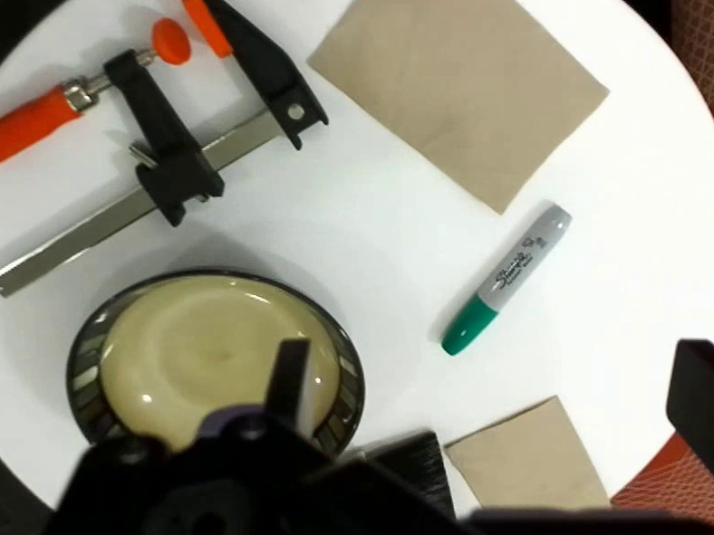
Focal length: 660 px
Q1. Give the depth of the table at pixel (342, 222) relative to the camera. I need it in metres. Tell me briefly.
A1. It's about 0.463 m away.

Q2. I want to know how far the tan card at pixel (458, 79) is from the camera. I need it in metres. Tell me briefly.
A2. 0.423 m from the camera.

Q3. Where in the image do you see the brush, and how far from the camera (in metres)?
A3. (424, 467), 0.568 m

Q4. Do you see a pen anywhere? (yes/no)
A4. Yes

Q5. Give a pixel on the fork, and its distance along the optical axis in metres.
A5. No fork in view, so I can't say.

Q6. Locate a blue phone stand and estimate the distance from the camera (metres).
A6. I can't spot any blue phone stand.

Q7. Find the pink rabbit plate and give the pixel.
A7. No pink rabbit plate in view, so I can't say.

